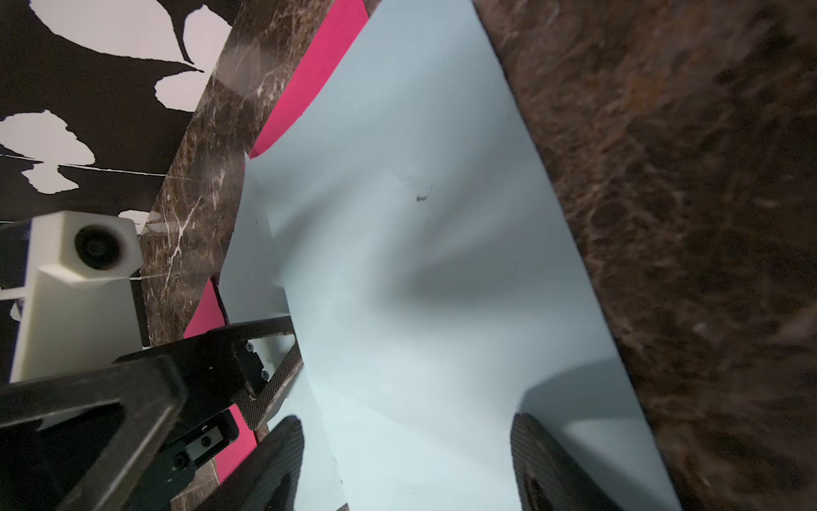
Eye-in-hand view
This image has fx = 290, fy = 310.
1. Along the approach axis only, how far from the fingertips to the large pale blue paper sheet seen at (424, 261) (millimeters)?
about 42 mm
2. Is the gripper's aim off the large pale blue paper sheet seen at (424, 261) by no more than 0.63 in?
no
